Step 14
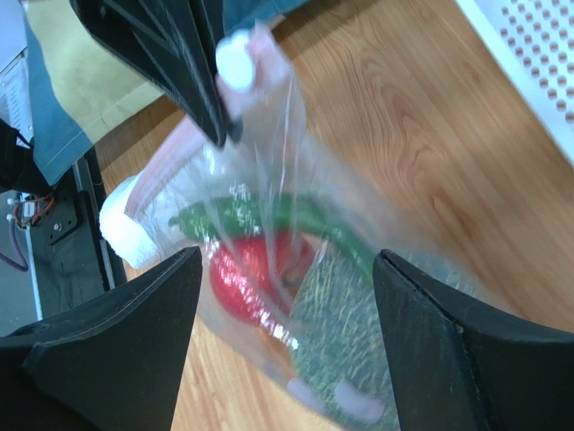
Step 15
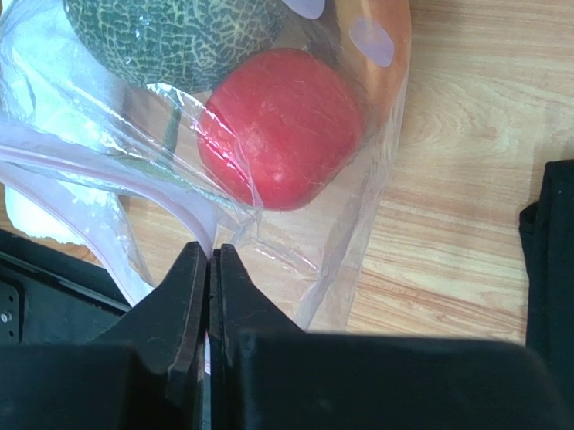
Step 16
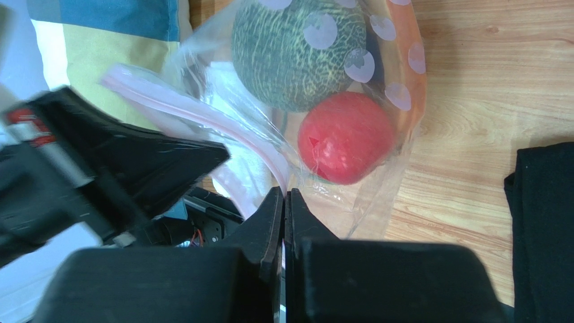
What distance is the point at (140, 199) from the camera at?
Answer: ~19.9 cm.
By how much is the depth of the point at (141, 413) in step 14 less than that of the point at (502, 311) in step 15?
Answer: 22.9 cm.
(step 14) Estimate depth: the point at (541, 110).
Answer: ~30.8 cm.
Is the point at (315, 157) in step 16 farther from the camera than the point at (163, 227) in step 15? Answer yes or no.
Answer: No.
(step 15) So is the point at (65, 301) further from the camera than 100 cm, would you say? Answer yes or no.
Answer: No.
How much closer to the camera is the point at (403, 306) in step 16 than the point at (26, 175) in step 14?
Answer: 48.3 cm.
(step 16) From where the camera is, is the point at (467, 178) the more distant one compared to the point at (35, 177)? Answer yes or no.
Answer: Yes.
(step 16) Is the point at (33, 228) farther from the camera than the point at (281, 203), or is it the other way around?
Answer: The point at (33, 228).
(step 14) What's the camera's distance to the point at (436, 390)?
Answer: ~8.6 cm.
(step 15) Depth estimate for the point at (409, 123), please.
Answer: ~30.9 cm.
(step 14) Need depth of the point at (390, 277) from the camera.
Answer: ~12.2 cm.
